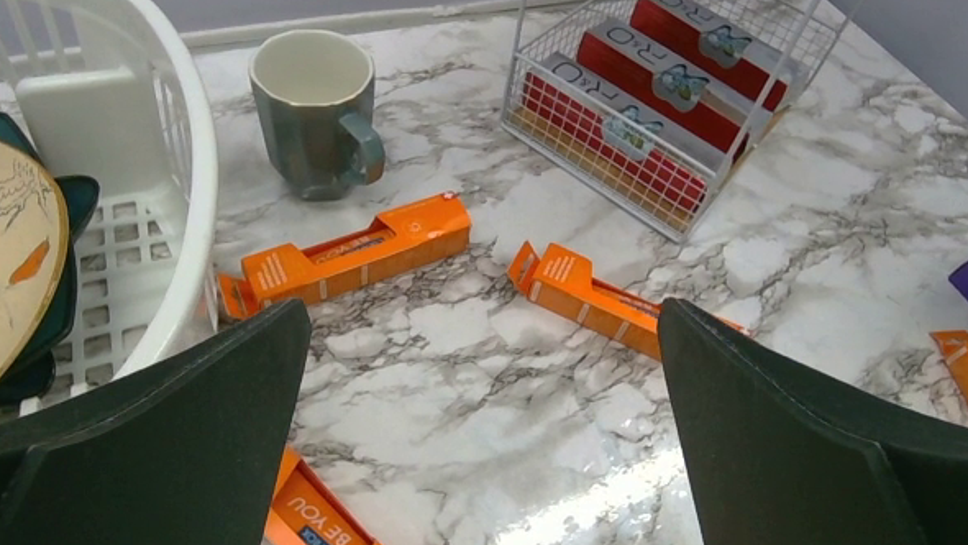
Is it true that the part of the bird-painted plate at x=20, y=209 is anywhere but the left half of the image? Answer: no
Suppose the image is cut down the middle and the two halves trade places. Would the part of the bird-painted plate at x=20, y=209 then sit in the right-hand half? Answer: yes
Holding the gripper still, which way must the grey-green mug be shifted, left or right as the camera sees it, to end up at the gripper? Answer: right
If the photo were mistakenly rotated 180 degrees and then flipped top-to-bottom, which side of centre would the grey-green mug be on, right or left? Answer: right
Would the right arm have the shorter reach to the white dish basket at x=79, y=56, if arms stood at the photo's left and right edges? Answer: no
